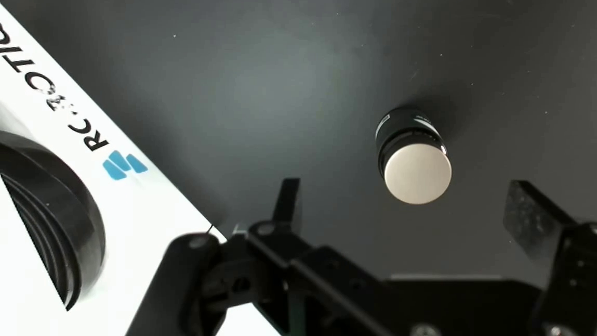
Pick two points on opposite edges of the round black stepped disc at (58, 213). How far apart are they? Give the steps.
Physical size ≈ 15.4 cm
Endpoints: (21, 136), (93, 284)
Apparent size = √((93 - 21)² + (284 - 136)²) = 165 px
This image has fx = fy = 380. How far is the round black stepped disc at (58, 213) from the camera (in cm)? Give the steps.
Depth = focal length · physical size / apparent size = 380 · 15.4 / 165 = 35.5 cm
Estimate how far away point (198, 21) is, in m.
0.40
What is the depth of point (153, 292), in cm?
8.9
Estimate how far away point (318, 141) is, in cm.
43.4
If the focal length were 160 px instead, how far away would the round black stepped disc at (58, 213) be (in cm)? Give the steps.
Depth = focal length · physical size / apparent size = 160 · 15.4 / 165 = 14.9 cm
